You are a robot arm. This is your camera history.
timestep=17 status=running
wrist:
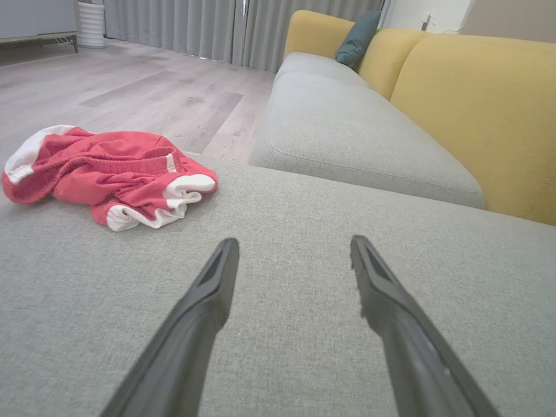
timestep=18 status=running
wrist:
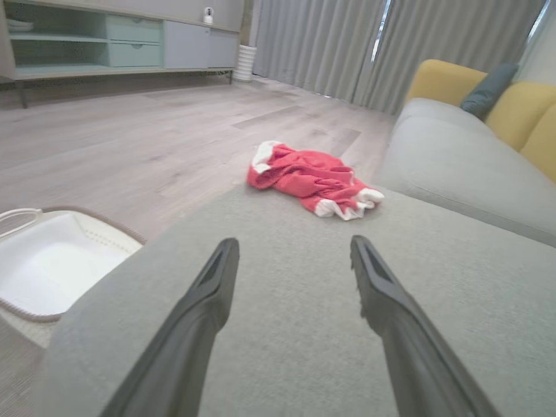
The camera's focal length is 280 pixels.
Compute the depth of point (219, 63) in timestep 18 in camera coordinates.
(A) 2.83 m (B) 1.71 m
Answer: A
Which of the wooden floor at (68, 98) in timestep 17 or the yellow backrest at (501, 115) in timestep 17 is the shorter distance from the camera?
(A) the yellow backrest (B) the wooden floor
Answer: A
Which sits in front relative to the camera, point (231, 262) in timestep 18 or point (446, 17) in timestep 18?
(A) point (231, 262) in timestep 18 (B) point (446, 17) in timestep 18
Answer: A
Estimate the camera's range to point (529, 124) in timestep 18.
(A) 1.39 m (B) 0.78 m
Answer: A
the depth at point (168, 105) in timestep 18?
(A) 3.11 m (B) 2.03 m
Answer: B
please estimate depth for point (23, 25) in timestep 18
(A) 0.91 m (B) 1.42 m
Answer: B
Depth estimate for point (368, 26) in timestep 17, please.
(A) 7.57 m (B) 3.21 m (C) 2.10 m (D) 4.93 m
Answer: C
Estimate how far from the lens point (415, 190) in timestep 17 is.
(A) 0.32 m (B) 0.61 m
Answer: B
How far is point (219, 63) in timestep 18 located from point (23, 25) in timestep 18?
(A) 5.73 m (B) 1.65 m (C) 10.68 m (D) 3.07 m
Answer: B
